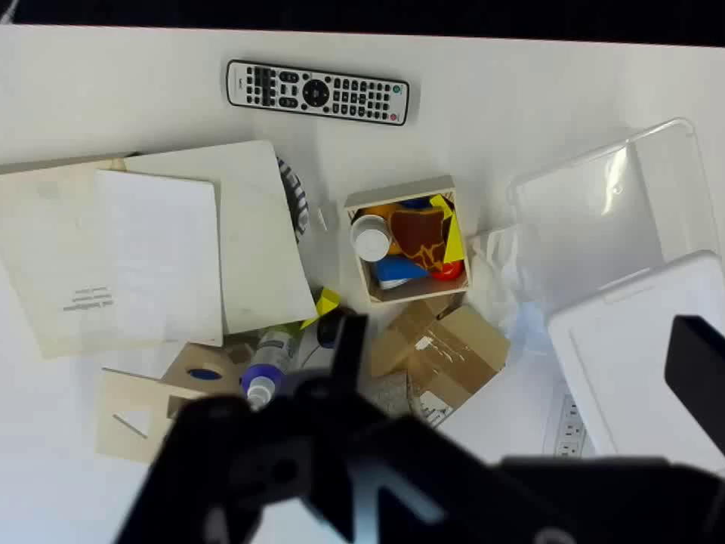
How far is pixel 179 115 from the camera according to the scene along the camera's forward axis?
677 millimetres

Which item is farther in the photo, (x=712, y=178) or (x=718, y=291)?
(x=712, y=178)

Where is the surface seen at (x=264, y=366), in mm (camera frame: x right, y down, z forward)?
(-112, 110, 651)

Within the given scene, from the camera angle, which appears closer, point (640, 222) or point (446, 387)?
point (640, 222)

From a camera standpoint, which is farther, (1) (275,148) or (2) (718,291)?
(1) (275,148)

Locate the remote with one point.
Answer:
(317, 94)

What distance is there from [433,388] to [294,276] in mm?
244

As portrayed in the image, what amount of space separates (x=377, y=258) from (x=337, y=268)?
131 mm

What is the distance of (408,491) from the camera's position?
0.082m

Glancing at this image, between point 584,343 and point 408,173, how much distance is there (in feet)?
0.963

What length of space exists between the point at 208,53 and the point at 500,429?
0.640m

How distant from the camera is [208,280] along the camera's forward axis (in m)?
0.709

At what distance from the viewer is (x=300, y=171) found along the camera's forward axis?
2.280ft

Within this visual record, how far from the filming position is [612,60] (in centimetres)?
61.8

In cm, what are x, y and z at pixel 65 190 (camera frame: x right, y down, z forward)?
(-34.1, -9.4, 67.5)

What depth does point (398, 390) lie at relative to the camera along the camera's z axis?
2.352 feet

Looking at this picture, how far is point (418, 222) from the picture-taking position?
639 mm

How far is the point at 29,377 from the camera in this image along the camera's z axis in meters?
0.832
